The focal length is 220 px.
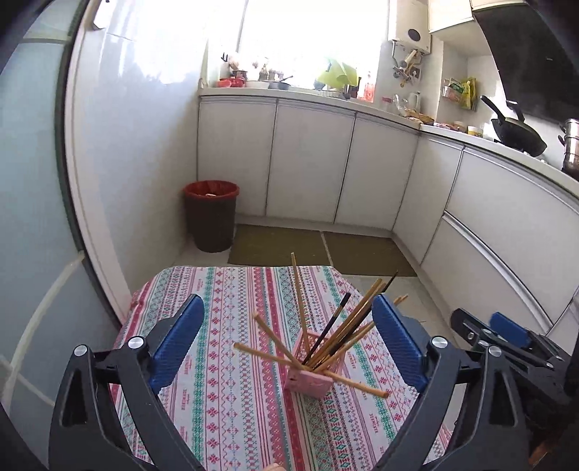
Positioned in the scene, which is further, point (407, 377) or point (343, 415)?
point (343, 415)

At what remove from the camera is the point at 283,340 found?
15.93 inches

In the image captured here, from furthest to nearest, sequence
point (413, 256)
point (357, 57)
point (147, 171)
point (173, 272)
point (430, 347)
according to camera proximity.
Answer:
point (357, 57) → point (413, 256) → point (147, 171) → point (173, 272) → point (430, 347)

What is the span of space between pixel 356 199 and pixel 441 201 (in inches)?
19.16

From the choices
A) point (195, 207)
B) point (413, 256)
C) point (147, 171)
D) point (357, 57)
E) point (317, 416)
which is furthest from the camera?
point (357, 57)

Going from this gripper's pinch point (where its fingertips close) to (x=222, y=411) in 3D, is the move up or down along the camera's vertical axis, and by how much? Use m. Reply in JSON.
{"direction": "down", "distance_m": 0.239}

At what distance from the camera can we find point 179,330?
83mm

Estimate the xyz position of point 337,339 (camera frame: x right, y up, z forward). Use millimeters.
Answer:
(71, -151, 299)

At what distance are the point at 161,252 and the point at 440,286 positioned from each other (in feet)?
3.932

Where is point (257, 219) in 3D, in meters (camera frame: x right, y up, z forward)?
(-0.185, 0.102, 1.265)

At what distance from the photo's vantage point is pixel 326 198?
1.207 metres

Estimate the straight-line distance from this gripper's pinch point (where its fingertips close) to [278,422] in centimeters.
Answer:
28.3

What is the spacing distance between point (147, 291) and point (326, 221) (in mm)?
1035

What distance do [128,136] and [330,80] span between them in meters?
1.187

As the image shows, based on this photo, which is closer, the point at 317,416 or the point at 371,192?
the point at 317,416

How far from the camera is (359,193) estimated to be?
119.1 cm

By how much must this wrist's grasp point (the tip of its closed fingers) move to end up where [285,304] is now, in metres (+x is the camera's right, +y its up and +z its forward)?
(-0.009, -0.116, 0.355)

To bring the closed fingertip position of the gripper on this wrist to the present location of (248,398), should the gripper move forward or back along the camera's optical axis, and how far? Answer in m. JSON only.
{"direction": "forward", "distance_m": 0.158}

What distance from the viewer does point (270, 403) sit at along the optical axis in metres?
0.288

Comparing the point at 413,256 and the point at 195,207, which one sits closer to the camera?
the point at 195,207

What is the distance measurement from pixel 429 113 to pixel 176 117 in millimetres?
1585

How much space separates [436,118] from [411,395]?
5.250 feet

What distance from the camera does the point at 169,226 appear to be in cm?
84.9

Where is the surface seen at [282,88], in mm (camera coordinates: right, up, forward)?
(-43, 937, 1190)

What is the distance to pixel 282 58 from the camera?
1.256 metres

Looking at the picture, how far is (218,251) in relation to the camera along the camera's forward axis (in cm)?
104.7

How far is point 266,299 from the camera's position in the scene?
0.489m
